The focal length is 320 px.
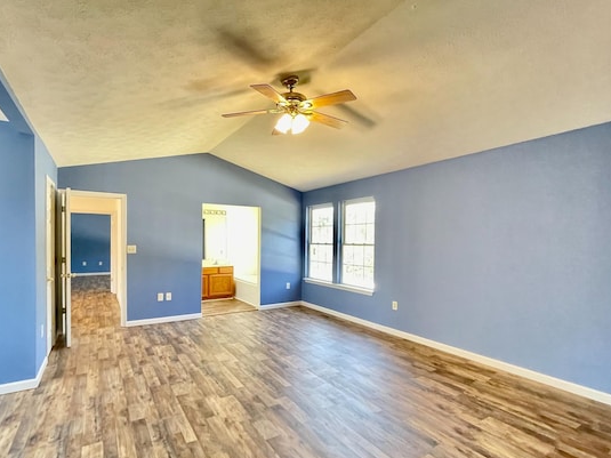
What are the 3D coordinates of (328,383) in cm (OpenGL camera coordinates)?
(22, -151, -306)

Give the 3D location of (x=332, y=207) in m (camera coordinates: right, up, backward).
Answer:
(0.49, 0.39, -6.02)

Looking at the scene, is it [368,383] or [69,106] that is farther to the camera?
[368,383]

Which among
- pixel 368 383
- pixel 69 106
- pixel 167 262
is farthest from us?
pixel 167 262

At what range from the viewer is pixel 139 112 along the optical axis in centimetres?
298

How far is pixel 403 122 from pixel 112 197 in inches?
166

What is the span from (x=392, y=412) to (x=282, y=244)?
4.26 m

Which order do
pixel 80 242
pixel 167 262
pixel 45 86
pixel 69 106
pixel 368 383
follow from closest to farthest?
pixel 45 86, pixel 69 106, pixel 368 383, pixel 167 262, pixel 80 242

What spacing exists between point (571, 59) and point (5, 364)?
16.6 ft

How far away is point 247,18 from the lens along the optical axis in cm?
188

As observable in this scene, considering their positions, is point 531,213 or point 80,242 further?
point 80,242

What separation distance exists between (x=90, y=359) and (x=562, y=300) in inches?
197

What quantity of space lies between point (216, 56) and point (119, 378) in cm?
306

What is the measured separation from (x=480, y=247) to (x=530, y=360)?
1.26 meters

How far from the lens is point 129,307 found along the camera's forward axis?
4.84 metres

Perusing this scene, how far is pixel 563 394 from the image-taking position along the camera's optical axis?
9.81 feet

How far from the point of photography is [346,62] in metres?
2.64

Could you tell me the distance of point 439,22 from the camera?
7.05 ft

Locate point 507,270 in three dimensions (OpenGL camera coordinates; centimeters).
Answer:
(217, -46, -355)

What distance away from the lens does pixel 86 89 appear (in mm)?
2327

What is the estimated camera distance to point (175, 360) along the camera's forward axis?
3.52 m

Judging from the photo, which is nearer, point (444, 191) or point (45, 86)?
point (45, 86)

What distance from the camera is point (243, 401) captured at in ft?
8.72
